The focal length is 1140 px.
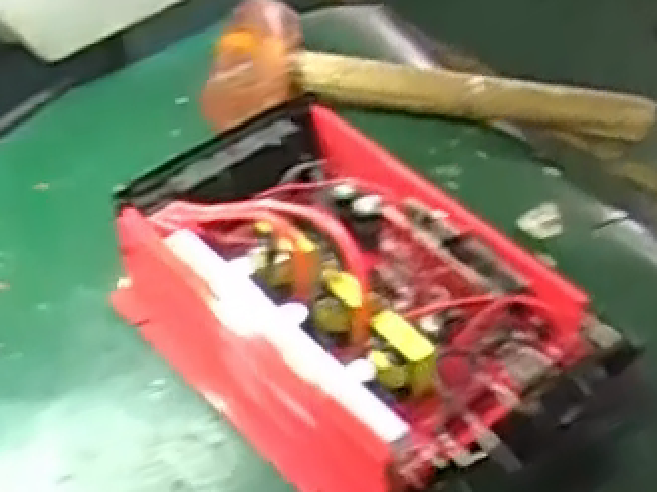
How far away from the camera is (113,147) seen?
2.371 ft

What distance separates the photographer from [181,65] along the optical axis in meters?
0.777

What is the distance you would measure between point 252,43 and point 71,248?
17.0 cm

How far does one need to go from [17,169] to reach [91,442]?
0.218 m

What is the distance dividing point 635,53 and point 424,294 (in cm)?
164.4

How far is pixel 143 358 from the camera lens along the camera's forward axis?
23.77 inches

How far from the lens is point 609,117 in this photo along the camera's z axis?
70.6cm

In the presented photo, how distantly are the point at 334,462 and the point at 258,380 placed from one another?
0.063 metres

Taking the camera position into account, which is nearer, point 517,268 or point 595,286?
point 517,268

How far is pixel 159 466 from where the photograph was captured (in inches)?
22.11

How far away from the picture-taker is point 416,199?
0.629 m

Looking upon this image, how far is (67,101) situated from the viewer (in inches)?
29.58

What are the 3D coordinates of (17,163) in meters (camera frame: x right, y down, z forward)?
(-0.194, -0.052, 0.717)

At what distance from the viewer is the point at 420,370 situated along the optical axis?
1.798 ft

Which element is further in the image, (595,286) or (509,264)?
(595,286)

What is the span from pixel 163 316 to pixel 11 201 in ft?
0.470

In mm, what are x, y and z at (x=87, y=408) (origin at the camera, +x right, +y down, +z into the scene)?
(-122, 82, 584)

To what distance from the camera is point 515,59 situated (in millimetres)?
1968

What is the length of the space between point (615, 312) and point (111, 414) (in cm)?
27.8

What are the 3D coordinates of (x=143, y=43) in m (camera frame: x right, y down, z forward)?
(-0.132, -0.145, 0.817)
